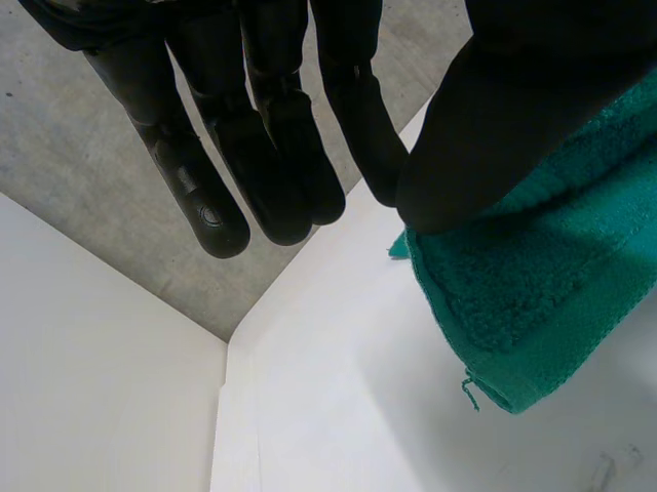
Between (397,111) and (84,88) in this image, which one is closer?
(84,88)

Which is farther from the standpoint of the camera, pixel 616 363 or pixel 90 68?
pixel 90 68

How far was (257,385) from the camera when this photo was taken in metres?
0.45

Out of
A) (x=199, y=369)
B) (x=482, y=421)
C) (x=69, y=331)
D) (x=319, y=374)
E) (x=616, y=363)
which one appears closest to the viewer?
(x=616, y=363)

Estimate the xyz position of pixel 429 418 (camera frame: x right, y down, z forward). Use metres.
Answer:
(0.056, 0.095, 0.225)

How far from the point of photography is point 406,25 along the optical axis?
649mm

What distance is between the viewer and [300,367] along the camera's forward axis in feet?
1.29

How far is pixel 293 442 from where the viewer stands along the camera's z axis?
1.042 feet

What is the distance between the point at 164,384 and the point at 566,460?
0.44 m

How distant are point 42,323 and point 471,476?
1.465 ft

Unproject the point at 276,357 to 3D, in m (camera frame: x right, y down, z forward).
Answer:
(-0.060, 0.123, 0.460)

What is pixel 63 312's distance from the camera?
467 millimetres

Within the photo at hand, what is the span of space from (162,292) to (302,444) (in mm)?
452

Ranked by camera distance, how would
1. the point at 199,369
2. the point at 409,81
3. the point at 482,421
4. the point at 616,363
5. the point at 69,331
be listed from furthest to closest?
the point at 409,81 → the point at 199,369 → the point at 69,331 → the point at 482,421 → the point at 616,363

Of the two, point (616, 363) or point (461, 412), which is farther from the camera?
point (461, 412)

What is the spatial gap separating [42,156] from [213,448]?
48.6 cm

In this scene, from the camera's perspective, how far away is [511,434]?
0.18 metres

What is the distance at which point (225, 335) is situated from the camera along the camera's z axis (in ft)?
2.33

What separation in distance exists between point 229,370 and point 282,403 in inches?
8.86

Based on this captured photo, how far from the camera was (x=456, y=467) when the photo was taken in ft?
0.63

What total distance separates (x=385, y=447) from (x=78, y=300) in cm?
44.4

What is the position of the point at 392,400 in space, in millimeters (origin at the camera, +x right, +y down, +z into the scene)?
(41, 97, 259)

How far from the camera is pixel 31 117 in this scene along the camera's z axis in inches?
22.59
